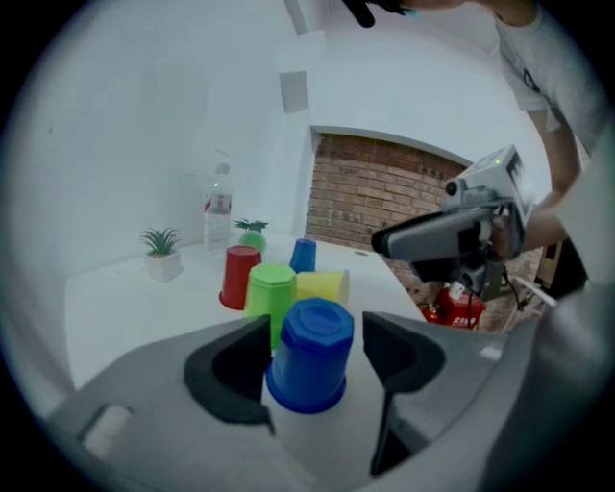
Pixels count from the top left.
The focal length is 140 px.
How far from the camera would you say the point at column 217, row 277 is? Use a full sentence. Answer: The point at column 217, row 277 has a depth from the camera of 24.2 cm.
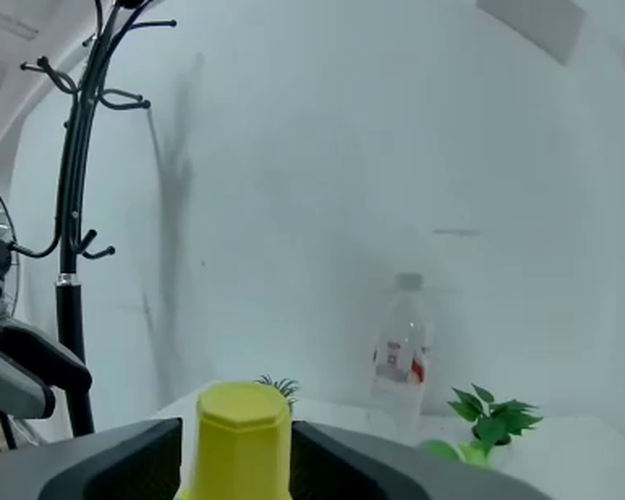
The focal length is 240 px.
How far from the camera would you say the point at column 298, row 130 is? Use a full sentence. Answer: The point at column 298, row 130 has a depth from the camera of 48.9 cm.
